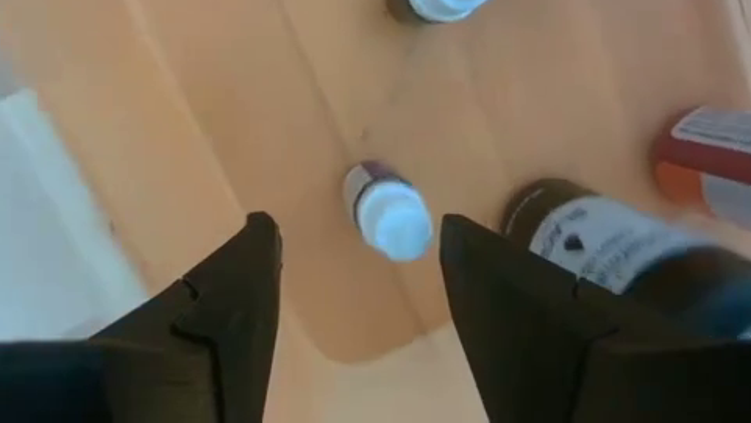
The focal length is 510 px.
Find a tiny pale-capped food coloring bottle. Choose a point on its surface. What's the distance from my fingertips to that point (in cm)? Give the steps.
Where the fingertips would meet: pixel (363, 233), depth ≈ 10.9 cm
Tiny pale-capped food coloring bottle: pixel (389, 211), depth ≈ 12.2 cm
Ahead = object depth - fingertip depth = 12.2 - 10.9 = 1.3 cm
Right of the fingertips ≈ 0.7 cm
Down from the fingertips ≈ -0.3 cm
Total distance = √(ahead² + right² + down²) = √(1.3² + 0.7² + (-0.3)²) = 1.5 cm
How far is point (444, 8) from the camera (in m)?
0.118
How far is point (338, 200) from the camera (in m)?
0.162
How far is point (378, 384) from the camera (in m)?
0.175
